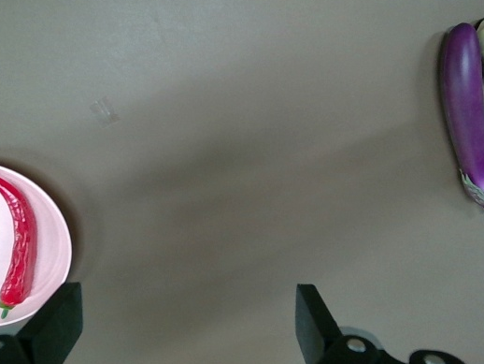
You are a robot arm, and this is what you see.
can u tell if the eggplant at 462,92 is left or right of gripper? Right
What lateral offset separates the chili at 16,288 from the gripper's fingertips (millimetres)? 214 millimeters to the left
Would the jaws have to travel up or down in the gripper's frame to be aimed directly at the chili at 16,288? Down
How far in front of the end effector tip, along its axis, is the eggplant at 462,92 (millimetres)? Roughly 246 millimeters
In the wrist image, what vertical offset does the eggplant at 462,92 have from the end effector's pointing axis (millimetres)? 111 millimeters up
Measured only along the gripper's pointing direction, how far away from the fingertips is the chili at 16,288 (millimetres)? Roughly 235 millimeters
